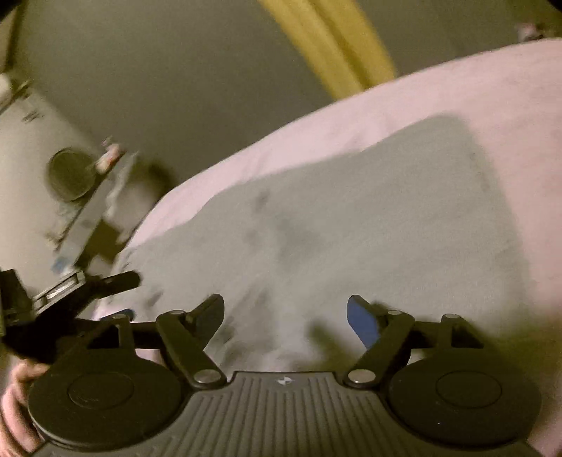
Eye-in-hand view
3D dist the spot at (357,71) to the spot at (136,125): 1.278 m
the spot at (425,332) depth from viewpoint: 0.079 m
the spot at (357,71) z distance from camera: 0.911 m
the spot at (425,332) / the spot at (400,103) distance: 0.396 m
the spot at (103,186) camera range: 1.624 m
the spot at (505,201) depth (from camera): 0.163 m
camera-to-spot at (73,228) distance: 1.493 m
the spot at (136,125)-the spot at (400,103) closer to camera: The spot at (400,103)
